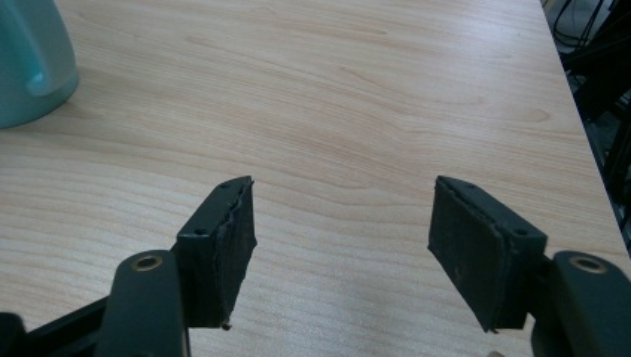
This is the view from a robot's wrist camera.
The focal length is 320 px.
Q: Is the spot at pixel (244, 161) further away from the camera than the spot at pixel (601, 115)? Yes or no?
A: No.
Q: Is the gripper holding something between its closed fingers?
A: No, the gripper's fingers are open and there is nothing between them.
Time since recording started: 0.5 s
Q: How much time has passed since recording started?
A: 0.5 seconds have passed since recording started.
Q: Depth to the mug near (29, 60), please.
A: 6.3 inches.
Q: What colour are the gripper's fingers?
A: The gripper's fingers are black.
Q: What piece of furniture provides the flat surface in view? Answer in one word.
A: Table
